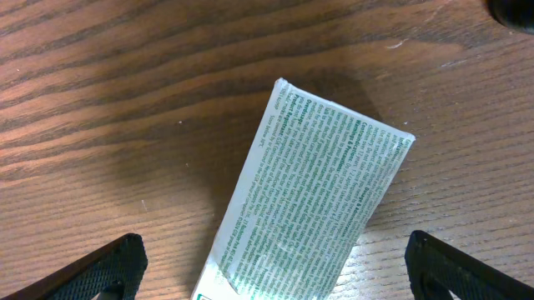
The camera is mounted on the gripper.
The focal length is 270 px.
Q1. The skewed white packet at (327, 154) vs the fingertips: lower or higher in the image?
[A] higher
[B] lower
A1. [A]

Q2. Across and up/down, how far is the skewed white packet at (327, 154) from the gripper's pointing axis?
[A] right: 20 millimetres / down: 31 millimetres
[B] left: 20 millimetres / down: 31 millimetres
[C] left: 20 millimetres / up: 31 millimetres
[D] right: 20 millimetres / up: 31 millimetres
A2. [D]

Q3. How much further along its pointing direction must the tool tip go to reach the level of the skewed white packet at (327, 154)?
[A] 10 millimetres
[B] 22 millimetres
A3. [A]

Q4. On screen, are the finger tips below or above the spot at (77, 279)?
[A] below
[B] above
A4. [B]

